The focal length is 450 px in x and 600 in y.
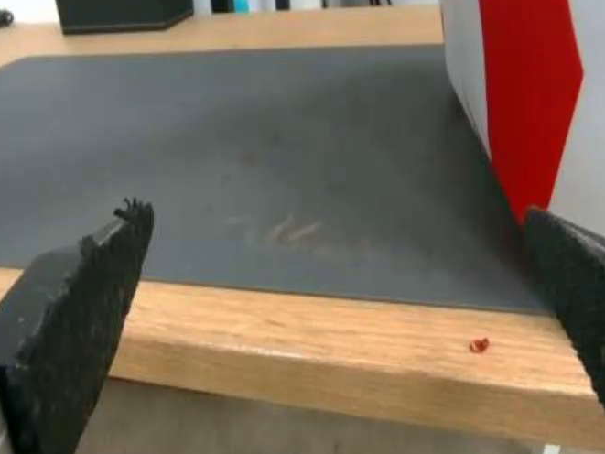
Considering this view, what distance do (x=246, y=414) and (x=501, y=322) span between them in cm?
110.0

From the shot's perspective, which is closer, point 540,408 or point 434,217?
point 540,408

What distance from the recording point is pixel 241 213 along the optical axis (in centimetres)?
29.4

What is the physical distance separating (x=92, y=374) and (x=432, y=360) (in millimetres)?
151

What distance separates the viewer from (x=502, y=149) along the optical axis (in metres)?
0.23

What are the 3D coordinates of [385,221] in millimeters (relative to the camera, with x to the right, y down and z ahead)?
(52, -3, 278)

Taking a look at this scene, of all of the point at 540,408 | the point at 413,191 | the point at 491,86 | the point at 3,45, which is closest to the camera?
the point at 540,408

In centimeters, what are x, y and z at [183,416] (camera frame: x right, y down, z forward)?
(-33.0, 39.3, 124.2)

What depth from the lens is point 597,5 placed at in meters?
0.16

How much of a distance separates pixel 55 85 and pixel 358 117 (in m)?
0.38

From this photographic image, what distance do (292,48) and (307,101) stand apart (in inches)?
6.77

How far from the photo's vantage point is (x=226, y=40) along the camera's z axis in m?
0.66

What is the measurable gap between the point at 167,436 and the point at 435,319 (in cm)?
113.7

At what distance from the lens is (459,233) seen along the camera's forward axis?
263 millimetres

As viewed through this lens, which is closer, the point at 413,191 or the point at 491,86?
the point at 491,86

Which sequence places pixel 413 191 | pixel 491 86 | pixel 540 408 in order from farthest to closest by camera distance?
pixel 413 191, pixel 491 86, pixel 540 408

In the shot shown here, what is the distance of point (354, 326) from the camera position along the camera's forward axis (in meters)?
0.22

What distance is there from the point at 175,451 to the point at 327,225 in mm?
1050

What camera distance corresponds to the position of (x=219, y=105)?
1.447 feet

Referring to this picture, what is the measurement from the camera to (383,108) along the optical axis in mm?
407

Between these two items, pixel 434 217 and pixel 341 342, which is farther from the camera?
pixel 434 217

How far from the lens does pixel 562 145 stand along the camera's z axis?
185 millimetres

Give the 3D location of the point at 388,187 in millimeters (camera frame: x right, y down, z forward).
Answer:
(59, -21, 306)
